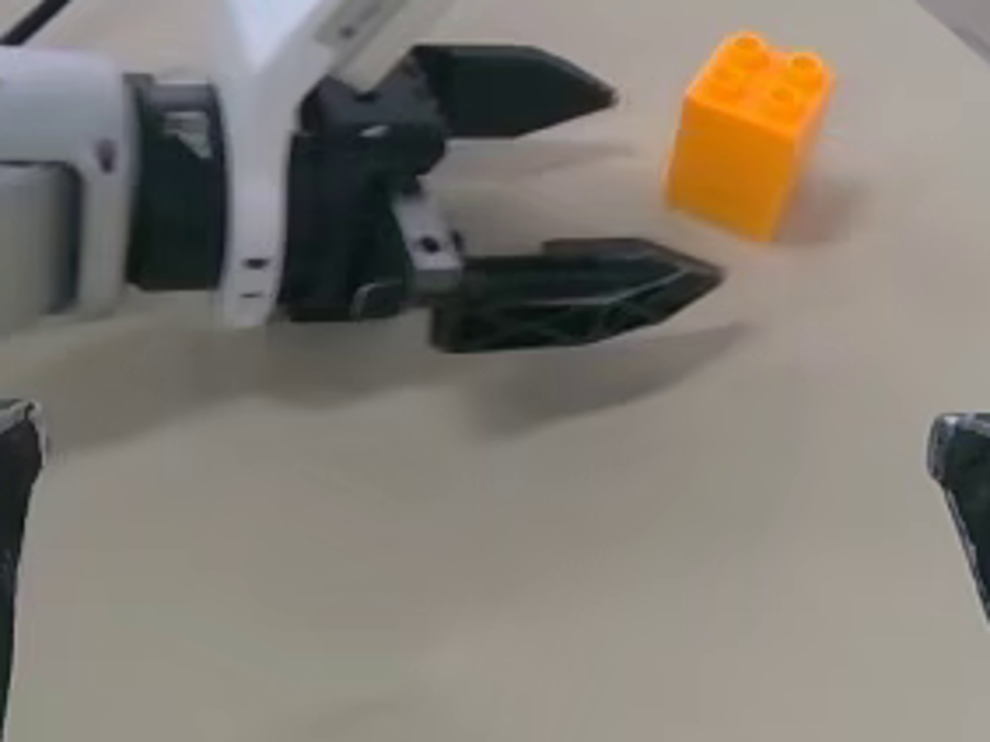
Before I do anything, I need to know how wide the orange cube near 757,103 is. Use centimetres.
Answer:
3.3 cm.
